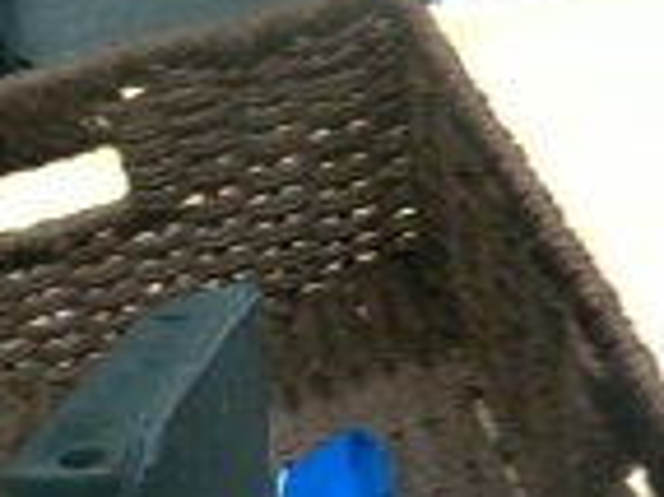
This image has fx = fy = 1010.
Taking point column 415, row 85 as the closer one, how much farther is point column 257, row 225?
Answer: Approx. 46 mm.
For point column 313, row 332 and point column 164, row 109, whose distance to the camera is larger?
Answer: Point column 313, row 332.
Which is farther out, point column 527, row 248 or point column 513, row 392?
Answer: Point column 513, row 392.
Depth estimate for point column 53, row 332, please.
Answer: Approx. 342 mm.
